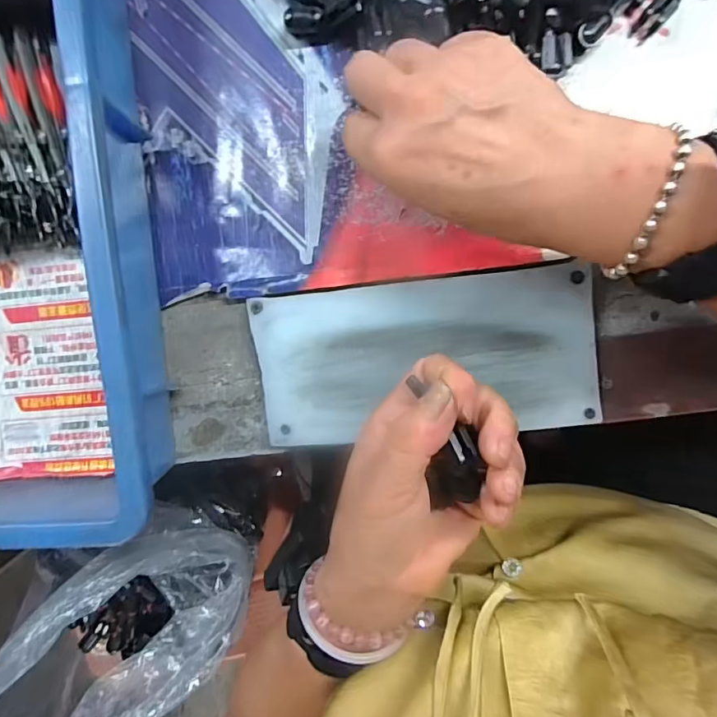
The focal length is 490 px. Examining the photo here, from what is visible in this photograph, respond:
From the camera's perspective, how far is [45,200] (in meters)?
0.268

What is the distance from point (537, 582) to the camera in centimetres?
31.8

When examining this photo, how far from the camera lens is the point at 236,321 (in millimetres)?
307

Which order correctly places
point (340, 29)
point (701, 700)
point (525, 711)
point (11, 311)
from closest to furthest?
1. point (701, 700)
2. point (525, 711)
3. point (340, 29)
4. point (11, 311)

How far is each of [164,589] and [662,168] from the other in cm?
47.5

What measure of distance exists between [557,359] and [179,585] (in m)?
0.380

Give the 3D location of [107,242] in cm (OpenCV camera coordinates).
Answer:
(-12.1, -5.5, 23.0)

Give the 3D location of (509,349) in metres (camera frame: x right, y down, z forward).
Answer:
(0.088, -0.005, 0.291)

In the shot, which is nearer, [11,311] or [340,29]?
[340,29]

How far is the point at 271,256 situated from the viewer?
301mm

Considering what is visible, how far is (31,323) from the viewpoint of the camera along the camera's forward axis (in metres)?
0.310

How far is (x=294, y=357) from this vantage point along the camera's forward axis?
0.978 feet

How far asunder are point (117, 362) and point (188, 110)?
16.9cm

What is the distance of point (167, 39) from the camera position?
11.67 inches

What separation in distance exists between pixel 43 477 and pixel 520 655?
300 mm

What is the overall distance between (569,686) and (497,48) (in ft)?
0.992

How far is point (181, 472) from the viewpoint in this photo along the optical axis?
0.457 meters

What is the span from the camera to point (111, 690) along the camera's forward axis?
0.389 m

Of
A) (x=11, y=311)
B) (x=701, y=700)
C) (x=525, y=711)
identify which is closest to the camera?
(x=701, y=700)

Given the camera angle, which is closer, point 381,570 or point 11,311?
point 381,570

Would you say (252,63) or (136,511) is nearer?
(136,511)

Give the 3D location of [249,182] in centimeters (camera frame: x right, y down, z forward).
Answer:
(-6.8, -10.8, 29.9)

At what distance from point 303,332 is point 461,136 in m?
0.142
